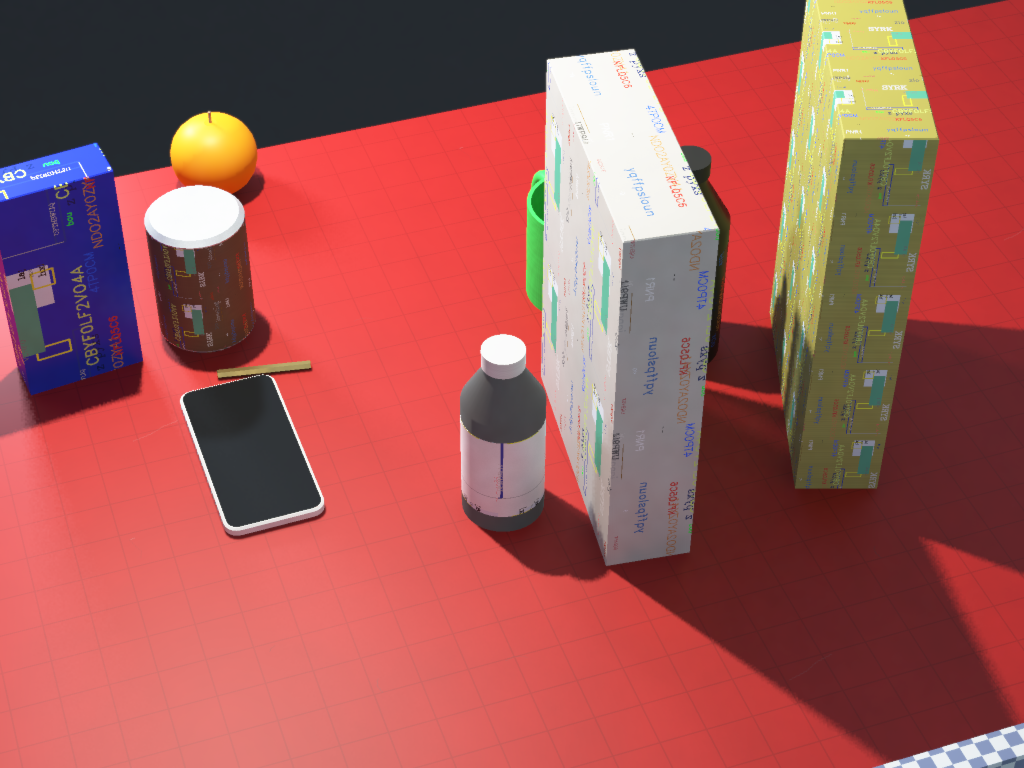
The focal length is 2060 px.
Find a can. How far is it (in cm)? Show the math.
Location: (200, 268)
Endpoints: (191, 186), (209, 351)
Apparent size = sqrt((209 - 191)^2 + (351 - 186)^2) = 166 px
Physical size: about 12.6 cm
Distance from the camera = focal length * physical size / apparent size = 2060 * 12.6 / 166 = 156.4 cm
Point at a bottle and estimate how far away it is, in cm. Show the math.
Location: (503, 439)
Endpoints: (460, 433), (545, 433)
Apparent size = 545 - 460 = 85 px
Physical size: about 5.8 cm
Distance from the camera = focal length * physical size / apparent size = 2060 * 5.8 / 85 = 140.6 cm
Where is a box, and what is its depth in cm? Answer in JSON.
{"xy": [625, 303], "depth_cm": 125.4}
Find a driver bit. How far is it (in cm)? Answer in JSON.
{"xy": [264, 369], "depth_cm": 155.3}
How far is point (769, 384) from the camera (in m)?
1.551
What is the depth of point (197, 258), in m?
1.507
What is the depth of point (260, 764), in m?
1.292
